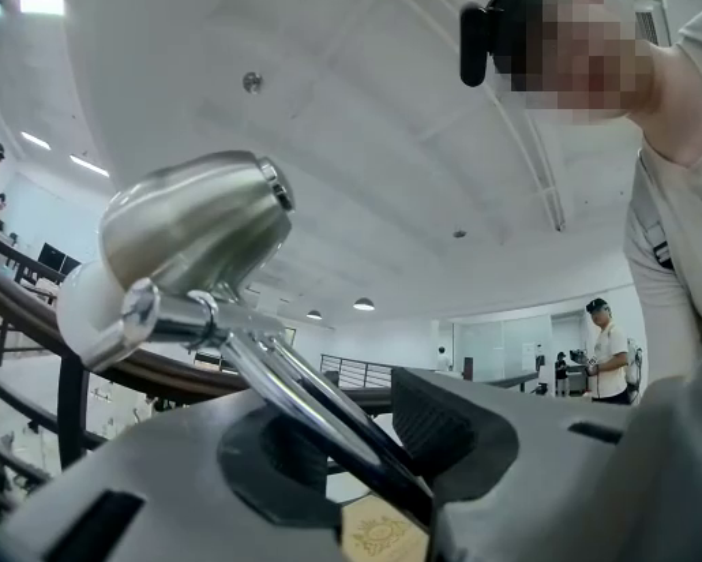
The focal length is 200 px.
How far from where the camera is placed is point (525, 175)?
214.7 centimetres

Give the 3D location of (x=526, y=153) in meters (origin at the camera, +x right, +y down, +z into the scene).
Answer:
(2.086, -1.520, 1.704)

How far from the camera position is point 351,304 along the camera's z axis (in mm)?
7157

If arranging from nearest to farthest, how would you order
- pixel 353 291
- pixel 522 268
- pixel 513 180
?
pixel 513 180, pixel 522 268, pixel 353 291

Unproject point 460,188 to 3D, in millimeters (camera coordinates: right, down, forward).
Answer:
(1709, -1452, 2804)

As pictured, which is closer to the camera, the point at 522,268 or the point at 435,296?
the point at 522,268

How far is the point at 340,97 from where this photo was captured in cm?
190.4

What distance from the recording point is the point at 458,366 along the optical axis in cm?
517.9

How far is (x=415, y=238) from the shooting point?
4271 mm

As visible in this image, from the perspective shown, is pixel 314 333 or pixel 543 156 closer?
pixel 543 156

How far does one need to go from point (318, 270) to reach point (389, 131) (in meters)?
4.696

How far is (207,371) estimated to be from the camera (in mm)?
372

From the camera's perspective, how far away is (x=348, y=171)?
2960mm

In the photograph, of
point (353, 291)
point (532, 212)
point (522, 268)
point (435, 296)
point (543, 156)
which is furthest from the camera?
point (353, 291)

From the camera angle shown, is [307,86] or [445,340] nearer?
[307,86]

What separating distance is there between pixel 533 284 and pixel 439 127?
10.754 ft

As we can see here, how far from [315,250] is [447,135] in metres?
4.076

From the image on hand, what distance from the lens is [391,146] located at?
2.423 m

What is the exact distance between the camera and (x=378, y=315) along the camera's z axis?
6.180 metres

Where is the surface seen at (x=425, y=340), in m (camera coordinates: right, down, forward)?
(1.891, 1.529, 4.940)

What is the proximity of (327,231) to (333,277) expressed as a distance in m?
2.359

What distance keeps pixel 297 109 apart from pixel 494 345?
21.544 ft

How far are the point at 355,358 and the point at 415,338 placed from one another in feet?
7.839
